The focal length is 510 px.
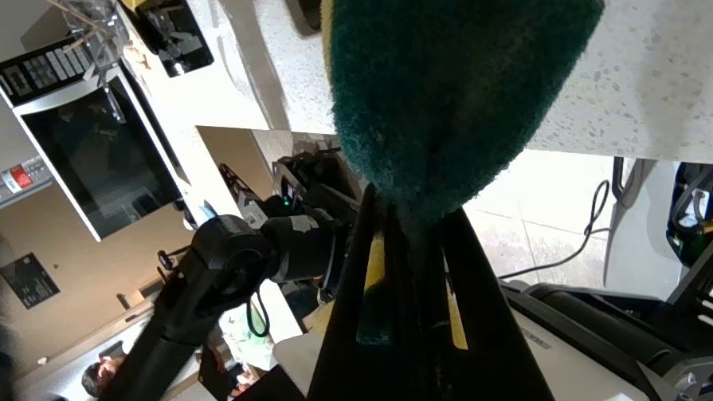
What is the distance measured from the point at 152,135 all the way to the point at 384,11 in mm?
1399

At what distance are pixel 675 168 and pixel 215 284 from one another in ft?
2.704

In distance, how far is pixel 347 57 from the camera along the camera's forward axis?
9.6 centimetres

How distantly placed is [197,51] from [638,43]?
2.198 feet

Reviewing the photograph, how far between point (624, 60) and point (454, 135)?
6.95 inches

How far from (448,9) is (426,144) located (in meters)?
0.024

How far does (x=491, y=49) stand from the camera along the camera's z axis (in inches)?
3.68

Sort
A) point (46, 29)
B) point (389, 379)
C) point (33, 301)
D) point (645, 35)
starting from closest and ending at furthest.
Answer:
point (389, 379)
point (645, 35)
point (46, 29)
point (33, 301)

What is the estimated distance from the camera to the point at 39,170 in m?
1.403

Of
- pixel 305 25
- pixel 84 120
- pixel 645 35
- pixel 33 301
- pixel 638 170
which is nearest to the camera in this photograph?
pixel 645 35

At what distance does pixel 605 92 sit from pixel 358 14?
0.195m

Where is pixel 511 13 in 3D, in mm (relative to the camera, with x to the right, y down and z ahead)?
(27, -33, 92)

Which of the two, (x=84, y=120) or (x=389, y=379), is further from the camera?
(x=84, y=120)

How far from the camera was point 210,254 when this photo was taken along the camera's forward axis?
562 millimetres

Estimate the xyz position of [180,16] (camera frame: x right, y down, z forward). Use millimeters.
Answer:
(-257, -267, 748)

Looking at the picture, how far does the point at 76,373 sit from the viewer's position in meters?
2.981

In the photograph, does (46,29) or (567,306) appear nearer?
(567,306)

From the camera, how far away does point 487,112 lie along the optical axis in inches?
3.75

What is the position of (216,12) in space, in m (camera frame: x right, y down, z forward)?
(-0.173, -0.230, 0.631)

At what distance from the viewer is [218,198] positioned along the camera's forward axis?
1346 millimetres

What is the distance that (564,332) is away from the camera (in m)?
0.448

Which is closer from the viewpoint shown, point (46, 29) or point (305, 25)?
point (305, 25)

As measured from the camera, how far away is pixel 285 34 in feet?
1.662
